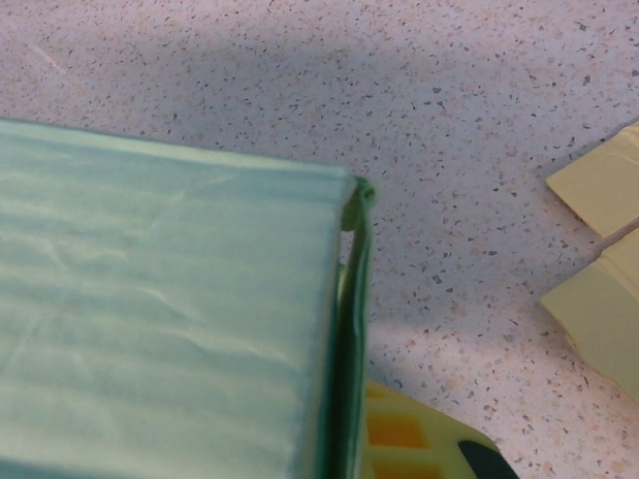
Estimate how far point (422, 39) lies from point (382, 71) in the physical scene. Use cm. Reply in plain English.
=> As the crow flies, point (382, 71) to point (422, 39) is 3.0 centimetres.
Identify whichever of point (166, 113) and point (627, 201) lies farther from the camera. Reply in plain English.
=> In terms of distance to the camera, between point (166, 113) and point (627, 201) the larger belongs to point (166, 113).
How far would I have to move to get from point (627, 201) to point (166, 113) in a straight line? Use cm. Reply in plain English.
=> Point (166, 113) lies at a distance from point (627, 201) of about 26.8 centimetres.
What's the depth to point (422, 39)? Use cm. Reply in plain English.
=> Point (422, 39) sits 23.5 centimetres from the camera.
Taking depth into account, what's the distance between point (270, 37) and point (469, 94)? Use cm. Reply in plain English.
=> The actual distance between point (270, 37) and point (469, 94) is close to 13.7 centimetres.
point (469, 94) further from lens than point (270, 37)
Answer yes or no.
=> No
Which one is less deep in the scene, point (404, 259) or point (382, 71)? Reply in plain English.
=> Between point (404, 259) and point (382, 71), the one closer to the camera is point (404, 259).
